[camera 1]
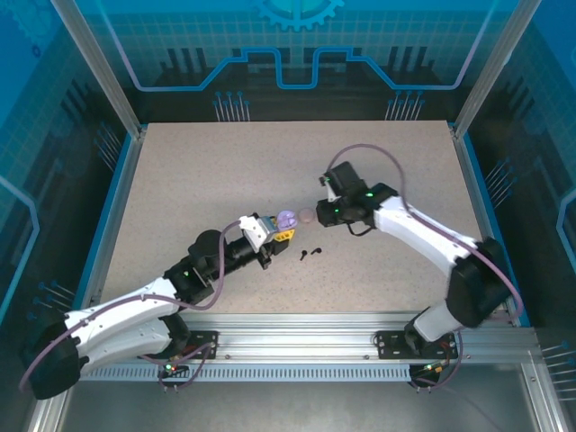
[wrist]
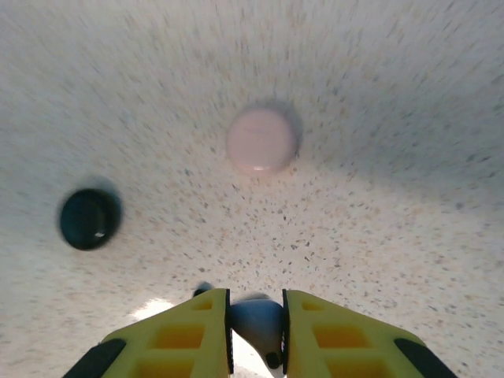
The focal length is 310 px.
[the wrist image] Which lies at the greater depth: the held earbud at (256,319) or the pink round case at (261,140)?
The pink round case
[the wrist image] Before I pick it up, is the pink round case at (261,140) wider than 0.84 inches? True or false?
True
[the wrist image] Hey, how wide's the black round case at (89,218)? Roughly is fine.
2 inches
